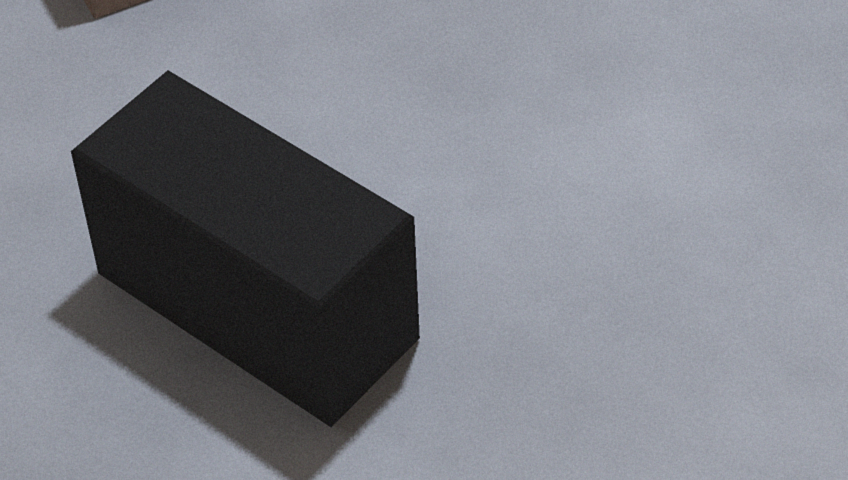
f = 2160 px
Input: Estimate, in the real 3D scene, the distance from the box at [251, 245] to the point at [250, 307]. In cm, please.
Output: 1.5cm.
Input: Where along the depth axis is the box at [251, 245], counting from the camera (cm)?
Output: 40.7cm.
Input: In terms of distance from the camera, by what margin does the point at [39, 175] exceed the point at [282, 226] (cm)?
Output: 6.4cm.
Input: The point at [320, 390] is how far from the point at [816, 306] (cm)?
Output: 10.5cm.
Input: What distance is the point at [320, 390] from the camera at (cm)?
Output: 41.9cm.
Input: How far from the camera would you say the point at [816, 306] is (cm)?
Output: 44.4cm.
